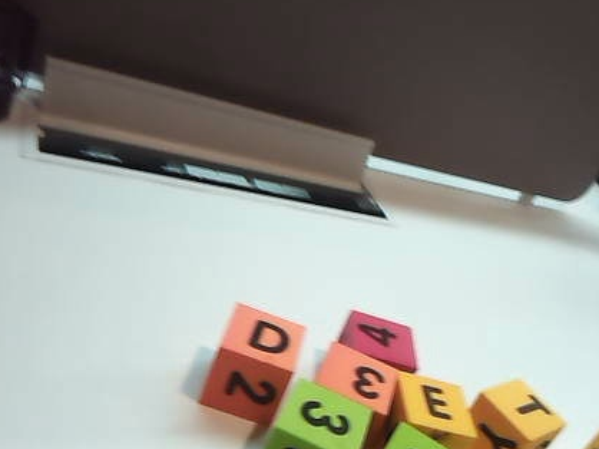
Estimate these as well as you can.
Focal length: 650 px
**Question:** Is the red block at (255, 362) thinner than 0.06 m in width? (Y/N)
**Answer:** Y

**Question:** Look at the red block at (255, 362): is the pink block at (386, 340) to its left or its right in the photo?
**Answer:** Right

